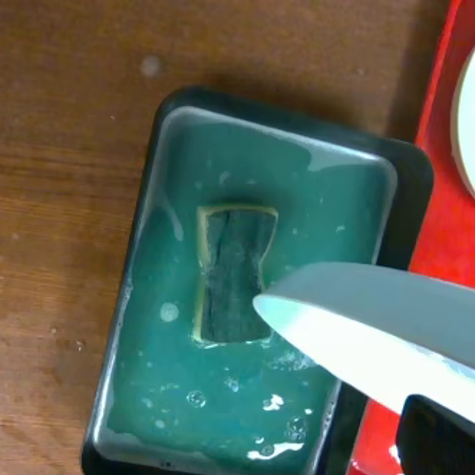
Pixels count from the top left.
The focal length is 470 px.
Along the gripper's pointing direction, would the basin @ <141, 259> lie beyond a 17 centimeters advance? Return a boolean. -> true
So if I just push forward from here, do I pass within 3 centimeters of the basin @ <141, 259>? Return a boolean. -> false
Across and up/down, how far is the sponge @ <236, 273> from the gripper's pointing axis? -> 4.3 centimeters right / 7.7 centimeters down.
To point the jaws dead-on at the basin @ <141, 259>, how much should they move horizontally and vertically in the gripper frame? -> 2.2 centimeters left / 7.2 centimeters down.
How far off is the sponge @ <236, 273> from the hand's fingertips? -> About 22.9 centimeters.
